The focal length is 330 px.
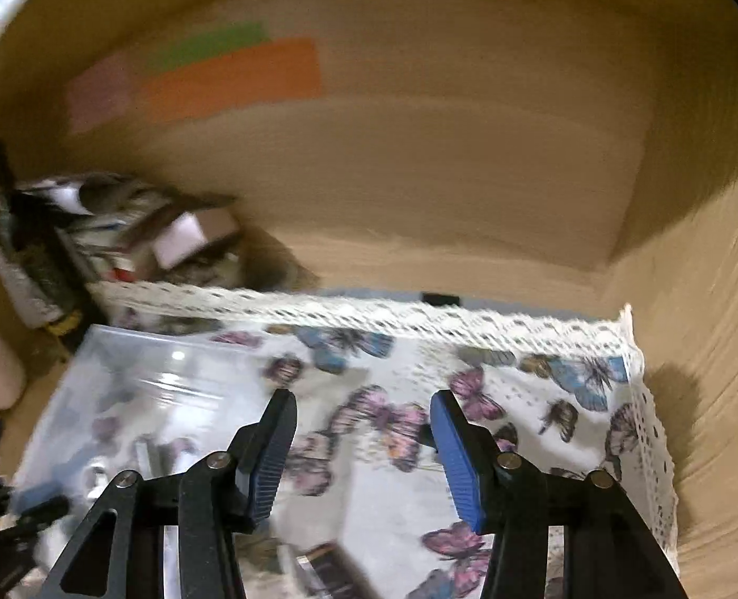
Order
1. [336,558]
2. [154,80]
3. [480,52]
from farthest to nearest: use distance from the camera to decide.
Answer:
[154,80] → [480,52] → [336,558]

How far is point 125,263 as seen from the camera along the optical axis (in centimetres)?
27.5

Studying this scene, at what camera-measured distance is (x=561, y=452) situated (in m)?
0.20

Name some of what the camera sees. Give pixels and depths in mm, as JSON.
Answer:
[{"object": "butterfly cloth", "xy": [523, 392], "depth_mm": 241}]

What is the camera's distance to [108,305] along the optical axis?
303 millimetres

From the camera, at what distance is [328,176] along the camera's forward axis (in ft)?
1.00

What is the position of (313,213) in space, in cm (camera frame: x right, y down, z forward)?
(-5.8, -9.1, 33.3)

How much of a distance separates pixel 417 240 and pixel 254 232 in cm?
18.4

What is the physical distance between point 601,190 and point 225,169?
39.2 cm

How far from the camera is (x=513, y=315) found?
0.28 meters

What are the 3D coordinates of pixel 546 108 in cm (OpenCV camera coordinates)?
(15.6, -17.1, 22.0)

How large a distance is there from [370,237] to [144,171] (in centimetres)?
30.0

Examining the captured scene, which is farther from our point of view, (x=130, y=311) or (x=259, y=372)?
(x=130, y=311)

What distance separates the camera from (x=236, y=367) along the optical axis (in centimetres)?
26.3

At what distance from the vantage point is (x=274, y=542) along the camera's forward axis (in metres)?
0.16

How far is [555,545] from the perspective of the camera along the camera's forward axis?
0.456ft

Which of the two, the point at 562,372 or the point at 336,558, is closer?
the point at 336,558

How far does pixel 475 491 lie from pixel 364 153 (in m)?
0.29
